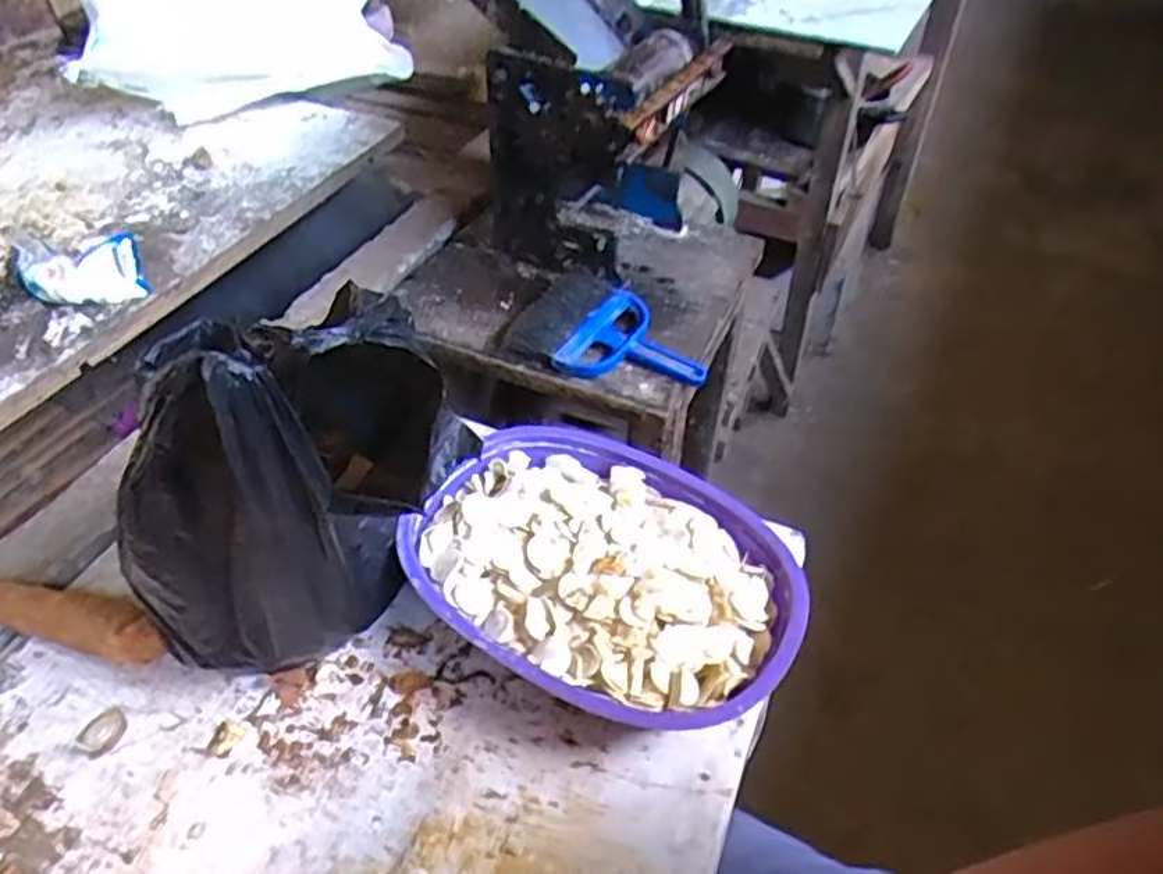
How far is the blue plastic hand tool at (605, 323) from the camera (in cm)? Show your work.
Edges: (527, 308), (707, 375)
True size across the line of sight ≈ 20.4 cm
Size in pixels = √((707 - 527)² + (375 - 308)²) = 192 px
Focal length ≈ 810 px
Depth = focal length · true size / size in pixels = 810 · 20.4 / 192 = 86.1 cm
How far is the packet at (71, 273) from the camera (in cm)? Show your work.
Edges: (14, 273), (141, 267)
True size across the line of sight ≈ 13.7 cm
Size in pixels = √((141 - 14)² + (273 - 267)²) = 127 px
Depth = focal length · true size / size in pixels = 810 · 13.7 / 127 = 87.4 cm
